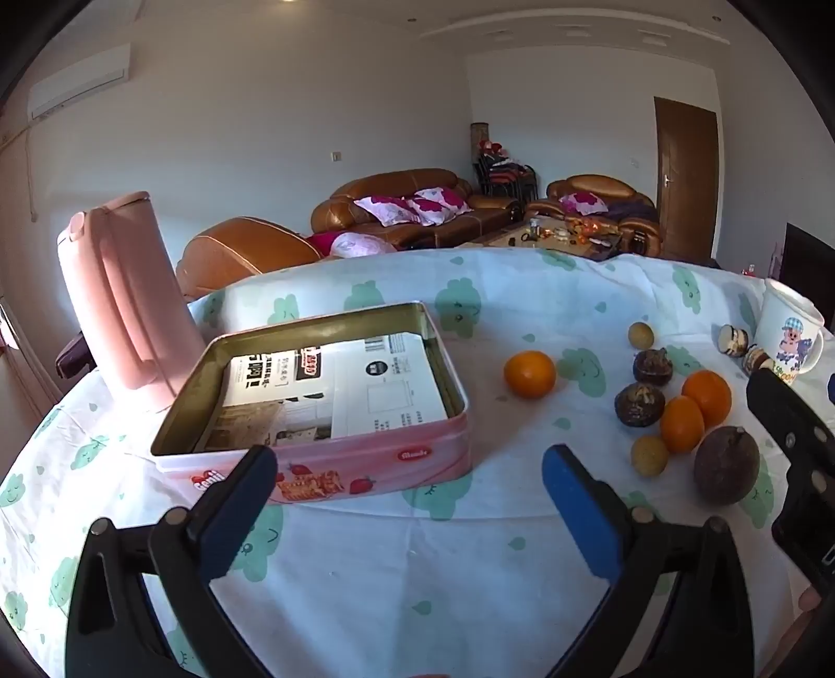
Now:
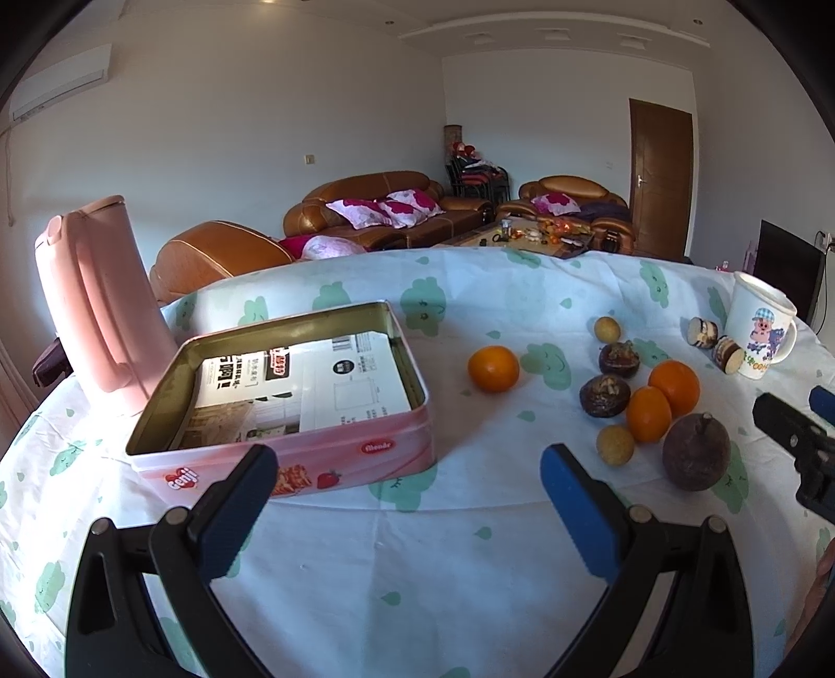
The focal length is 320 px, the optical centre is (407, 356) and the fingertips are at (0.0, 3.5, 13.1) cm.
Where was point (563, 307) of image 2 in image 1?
[598, 311]
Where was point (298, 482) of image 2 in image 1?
[330, 488]
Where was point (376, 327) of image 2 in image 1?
[410, 328]
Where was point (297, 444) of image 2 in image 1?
[332, 450]
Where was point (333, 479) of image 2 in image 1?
[366, 484]
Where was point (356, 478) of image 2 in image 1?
[390, 484]
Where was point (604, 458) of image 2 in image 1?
[637, 469]
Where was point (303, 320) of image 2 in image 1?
[335, 320]
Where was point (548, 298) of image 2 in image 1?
[583, 301]
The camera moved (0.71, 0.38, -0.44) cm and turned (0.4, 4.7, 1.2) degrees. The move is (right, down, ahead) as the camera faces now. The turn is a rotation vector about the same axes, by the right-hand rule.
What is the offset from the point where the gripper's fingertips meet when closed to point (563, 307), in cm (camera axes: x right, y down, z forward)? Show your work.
In image 1: (598, 311)
Lens distortion: too large to triangulate
Depth ≈ 30.6 cm
Right of the camera ≈ 16.5 cm
Down from the camera ≈ -5.2 cm
From the fingertips = (right, down, depth) - fingertips = (16.5, -5.2, 30.6) - (0.0, 3.5, 13.1) = (16.5, -8.7, 17.5) cm
If I closed now, would that point be between the fingertips? no
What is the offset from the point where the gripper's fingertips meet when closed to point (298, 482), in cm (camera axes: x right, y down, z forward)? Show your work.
In image 1: (330, 488)
Lens distortion: too large to triangulate
Depth ≈ 16.5 cm
Right of the camera ≈ -6.2 cm
Down from the camera ≈ 7.2 cm
From the fingertips = (right, down, depth) - fingertips = (-6.2, 7.2, 16.5) - (0.0, 3.5, 13.1) = (-6.2, 3.7, 3.4) cm
If I closed now, would that point be between the fingertips? no
